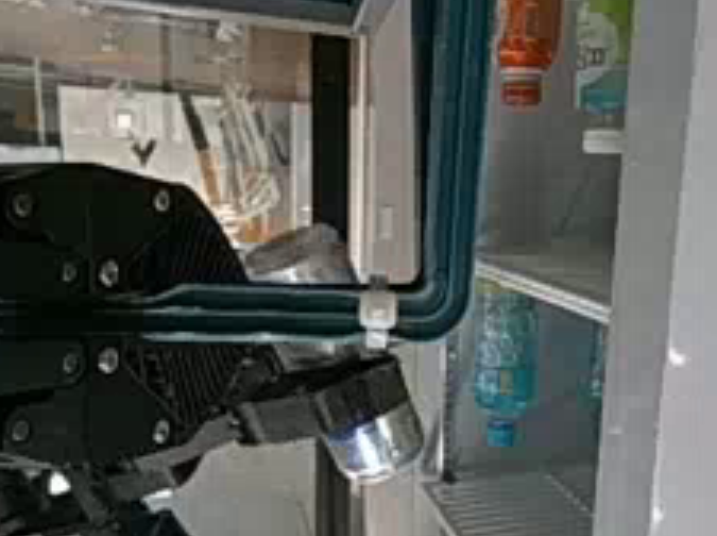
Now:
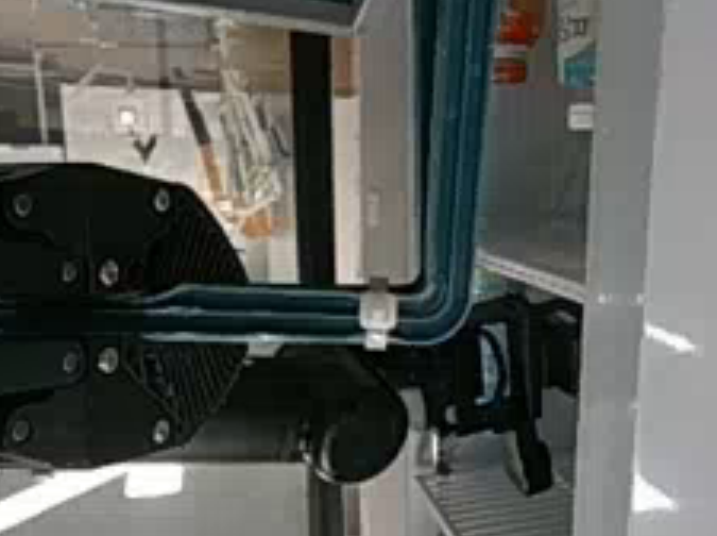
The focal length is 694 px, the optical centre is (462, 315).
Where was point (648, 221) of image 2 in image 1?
[672, 249]
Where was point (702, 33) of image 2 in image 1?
out of view
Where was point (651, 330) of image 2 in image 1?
[673, 349]
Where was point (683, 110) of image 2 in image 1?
[707, 148]
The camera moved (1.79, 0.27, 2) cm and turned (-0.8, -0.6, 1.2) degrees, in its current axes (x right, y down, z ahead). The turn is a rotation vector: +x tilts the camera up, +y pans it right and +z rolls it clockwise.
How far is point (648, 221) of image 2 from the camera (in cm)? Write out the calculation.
In image 1: (672, 249)
Lens distortion: small
With the camera's turn undone = (672, 249) rotated by (0.8, 0.6, -1.2) degrees = (679, 234)
Parallax in x = 679 - 648 = 31 px
Pixels from centre = 679 - 462 = 217 px
Depth = (focal length * move right - pixels from centre * move ahead) / parallax = (694 * 1.79 - 217 * 2) / 31 = (1242.26 - 434) / 31 = 808.26 / 31 = 26.1 cm
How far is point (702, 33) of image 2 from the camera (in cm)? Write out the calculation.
In image 1: out of view, so can't triangulate
Estimated depth ≈ 24.6 cm
